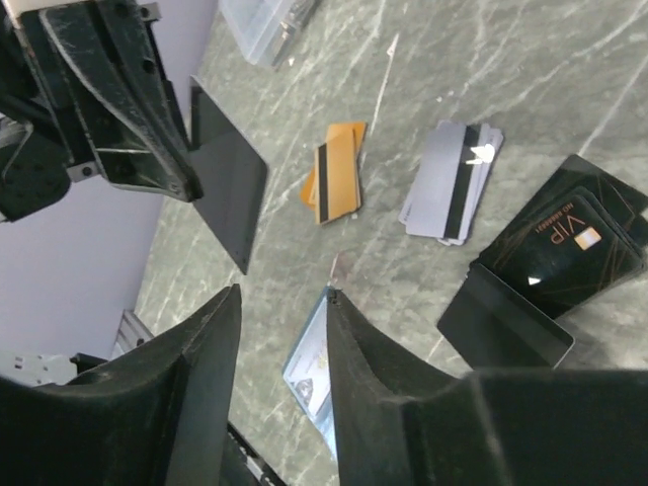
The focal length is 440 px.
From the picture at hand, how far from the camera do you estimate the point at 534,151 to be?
293 millimetres

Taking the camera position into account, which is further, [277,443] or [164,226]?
[164,226]

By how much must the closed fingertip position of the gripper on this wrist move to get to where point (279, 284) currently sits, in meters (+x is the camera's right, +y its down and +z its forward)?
(-0.034, 0.026, 0.324)

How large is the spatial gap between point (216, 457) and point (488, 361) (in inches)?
8.63

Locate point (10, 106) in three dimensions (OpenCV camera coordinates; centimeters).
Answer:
(-21.2, -9.2, 28.2)

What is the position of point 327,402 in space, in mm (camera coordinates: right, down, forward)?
(2, 134, 370)

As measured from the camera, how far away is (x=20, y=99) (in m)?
0.282

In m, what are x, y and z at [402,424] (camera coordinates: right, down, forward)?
(0.008, 0.019, 0.046)

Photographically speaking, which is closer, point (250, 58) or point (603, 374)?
point (603, 374)

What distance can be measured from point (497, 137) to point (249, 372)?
1.126 feet

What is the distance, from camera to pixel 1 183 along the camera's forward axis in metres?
0.309

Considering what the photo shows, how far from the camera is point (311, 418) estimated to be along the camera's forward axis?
0.379 meters

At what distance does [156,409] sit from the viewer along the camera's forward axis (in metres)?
0.063

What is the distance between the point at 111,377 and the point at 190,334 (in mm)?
26

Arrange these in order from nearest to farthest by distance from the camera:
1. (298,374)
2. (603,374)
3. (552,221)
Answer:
(603,374) → (552,221) → (298,374)

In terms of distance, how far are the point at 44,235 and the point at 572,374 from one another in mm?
846

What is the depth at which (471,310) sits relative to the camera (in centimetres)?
29.9

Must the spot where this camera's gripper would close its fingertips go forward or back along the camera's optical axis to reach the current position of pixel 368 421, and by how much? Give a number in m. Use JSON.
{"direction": "back", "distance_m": 0.088}

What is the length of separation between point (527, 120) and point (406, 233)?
4.60 inches

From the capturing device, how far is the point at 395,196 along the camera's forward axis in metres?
0.375

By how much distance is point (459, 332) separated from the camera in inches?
11.90

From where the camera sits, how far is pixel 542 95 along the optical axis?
29.7 centimetres

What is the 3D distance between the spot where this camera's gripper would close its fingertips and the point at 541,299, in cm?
18.6

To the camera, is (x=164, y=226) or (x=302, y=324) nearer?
(x=302, y=324)

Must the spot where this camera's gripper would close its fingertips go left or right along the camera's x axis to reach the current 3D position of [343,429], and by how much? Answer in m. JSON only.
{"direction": "right", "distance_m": 0.019}

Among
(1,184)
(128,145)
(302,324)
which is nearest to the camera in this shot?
(128,145)

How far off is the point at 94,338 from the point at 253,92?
1.809ft
